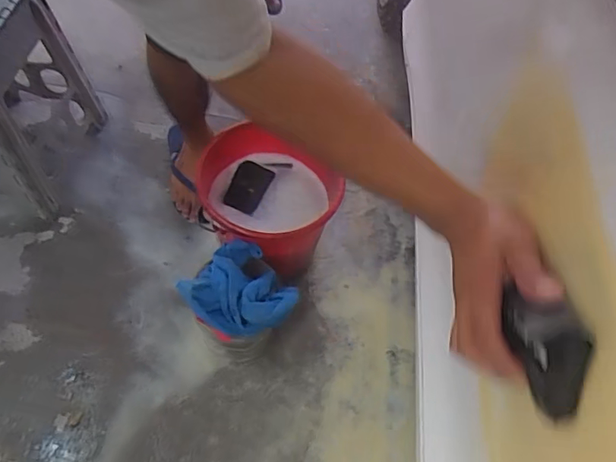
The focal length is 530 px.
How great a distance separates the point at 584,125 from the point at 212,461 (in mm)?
828

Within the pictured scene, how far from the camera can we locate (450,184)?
46.1cm

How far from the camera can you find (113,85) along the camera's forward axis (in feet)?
4.444

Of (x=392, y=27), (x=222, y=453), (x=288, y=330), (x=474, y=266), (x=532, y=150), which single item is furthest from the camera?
(x=392, y=27)

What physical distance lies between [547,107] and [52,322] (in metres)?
0.966

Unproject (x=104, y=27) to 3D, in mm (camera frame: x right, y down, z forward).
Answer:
(-539, -538, 1371)

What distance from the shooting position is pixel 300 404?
39.81 inches

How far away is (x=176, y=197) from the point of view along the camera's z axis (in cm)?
116.6

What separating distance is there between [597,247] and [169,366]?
2.746 feet

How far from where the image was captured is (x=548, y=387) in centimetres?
36.4

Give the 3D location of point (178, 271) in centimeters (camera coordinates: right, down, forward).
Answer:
(-28.4, 8.9, 113.7)

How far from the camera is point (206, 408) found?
0.997 meters

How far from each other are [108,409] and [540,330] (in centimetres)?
84.9

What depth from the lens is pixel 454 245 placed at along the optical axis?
0.465 meters

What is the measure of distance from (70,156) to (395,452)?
0.936m

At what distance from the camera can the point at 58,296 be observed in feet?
3.505

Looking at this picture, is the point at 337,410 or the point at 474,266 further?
the point at 337,410

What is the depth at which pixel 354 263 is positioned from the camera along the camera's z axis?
1.175 meters

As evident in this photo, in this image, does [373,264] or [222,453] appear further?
[373,264]

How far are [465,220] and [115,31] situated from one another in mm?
1257

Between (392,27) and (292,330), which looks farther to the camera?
(392,27)

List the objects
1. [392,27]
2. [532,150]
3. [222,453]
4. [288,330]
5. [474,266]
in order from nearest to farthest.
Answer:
[474,266], [532,150], [222,453], [288,330], [392,27]

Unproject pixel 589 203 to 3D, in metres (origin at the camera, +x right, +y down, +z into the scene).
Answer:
(0.199, -0.020, 0.381)
